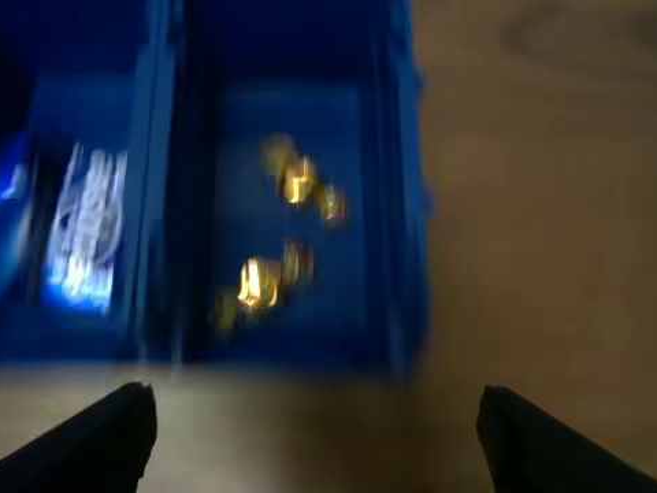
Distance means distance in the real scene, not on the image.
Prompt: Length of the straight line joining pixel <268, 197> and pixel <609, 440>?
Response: 21.4 centimeters

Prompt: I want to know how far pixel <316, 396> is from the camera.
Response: 21.8 centimeters

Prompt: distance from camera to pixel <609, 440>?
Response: 22.6 centimeters

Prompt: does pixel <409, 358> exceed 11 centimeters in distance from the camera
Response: Yes

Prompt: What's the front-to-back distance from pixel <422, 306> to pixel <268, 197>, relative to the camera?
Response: 8.1 centimeters

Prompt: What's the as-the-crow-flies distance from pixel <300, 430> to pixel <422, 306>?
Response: 10.0 centimeters

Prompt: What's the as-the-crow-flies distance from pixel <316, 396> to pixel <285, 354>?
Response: 3.3 centimeters

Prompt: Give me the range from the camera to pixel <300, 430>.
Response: 21.4 centimeters

